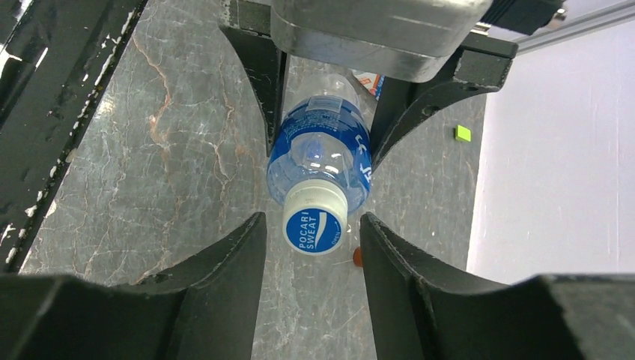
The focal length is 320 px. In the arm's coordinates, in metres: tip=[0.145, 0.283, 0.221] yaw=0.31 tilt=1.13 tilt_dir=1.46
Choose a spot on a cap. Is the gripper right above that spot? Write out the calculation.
Cap: at (314, 229)
Spot straight below the gripper: (312, 217)
Error right in the picture: about -0.003 m
Error up in the picture: about -0.005 m
Picture right, in the arm's axes = (cos(yaw), sin(yaw)) = (cos(0.31), sin(0.31)) = (0.952, 0.305)
Picture up, in the arm's axes = (-sin(yaw), cos(yaw)) = (-0.305, 0.952)
Move = error right * picture right + error up * picture up = -0.003 * (0.952, 0.305) + (-0.005) * (-0.305, 0.952) = (-0.001, -0.006) m
Goal = tip + move = (0.145, 0.283) + (-0.001, -0.006) = (0.144, 0.277) m
Length of the move = sqrt((-0.001)^2 + (-0.006)^2) = 0.006 m
Lined up (within 0.02 m)? 0.006 < 0.02, so yes
